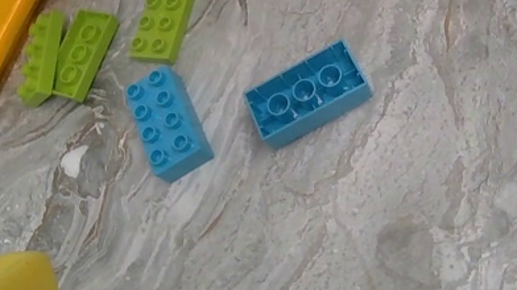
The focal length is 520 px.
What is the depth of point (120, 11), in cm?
37.4
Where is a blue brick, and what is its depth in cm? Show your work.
Pixel: (327, 86)
Edges: (255, 123), (357, 68)
Apparent span = sqrt((357 - 255)^2 + (123 - 68)^2) = 116 px
Actual span ≈ 6.3 cm
Depth = focal length * actual span / apparent span = 520 * 6.3 / 116 = 28.2 cm
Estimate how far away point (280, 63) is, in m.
0.318
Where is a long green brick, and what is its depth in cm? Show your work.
Pixel: (46, 30)
Edges: (32, 105), (49, 10)
Apparent span = sqrt((49 - 32)^2 + (105 - 10)^2) = 97 px
Actual span ≈ 6.8 cm
Depth = focal length * actual span / apparent span = 520 * 6.8 / 97 = 36.5 cm
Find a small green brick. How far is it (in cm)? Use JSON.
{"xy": [169, 4], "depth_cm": 34.6}
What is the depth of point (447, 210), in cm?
25.7
